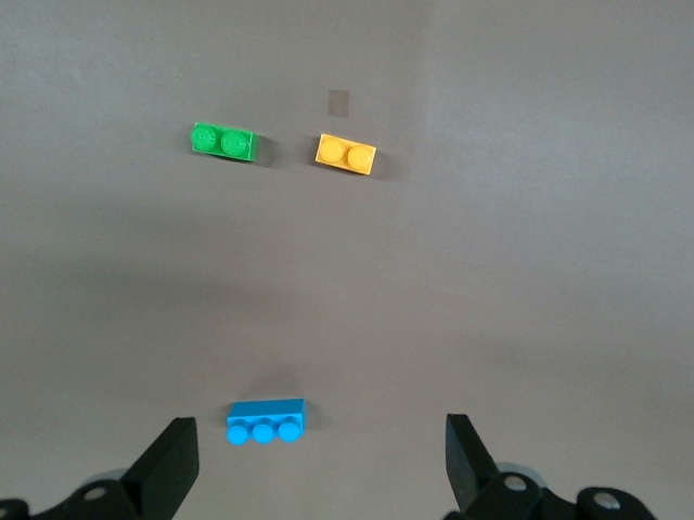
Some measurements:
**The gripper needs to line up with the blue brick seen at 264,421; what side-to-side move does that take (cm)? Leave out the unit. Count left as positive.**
+9.8

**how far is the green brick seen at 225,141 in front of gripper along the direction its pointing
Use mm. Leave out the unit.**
289

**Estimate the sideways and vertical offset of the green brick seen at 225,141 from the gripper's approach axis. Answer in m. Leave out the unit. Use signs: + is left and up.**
+0.121, +0.167

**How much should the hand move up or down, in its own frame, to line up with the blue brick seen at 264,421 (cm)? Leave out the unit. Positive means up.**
-16.4

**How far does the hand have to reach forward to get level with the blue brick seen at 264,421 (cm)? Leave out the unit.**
34.4

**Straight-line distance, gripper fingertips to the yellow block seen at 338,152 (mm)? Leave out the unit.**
338

